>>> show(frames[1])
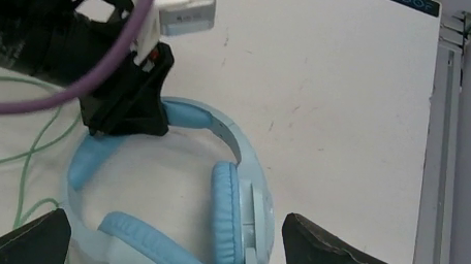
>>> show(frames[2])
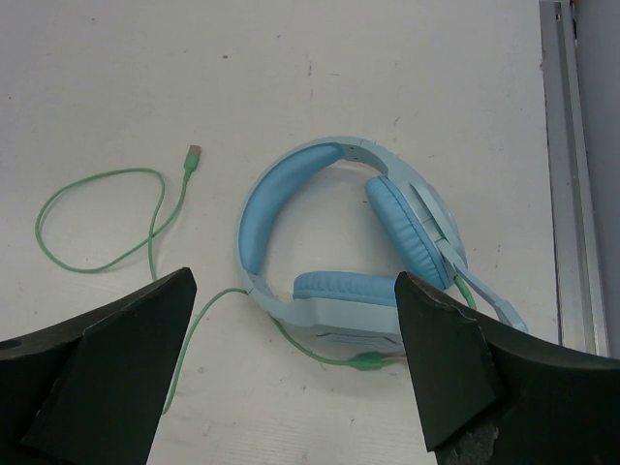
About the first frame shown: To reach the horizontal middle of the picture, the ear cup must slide right.
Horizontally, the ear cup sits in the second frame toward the right.
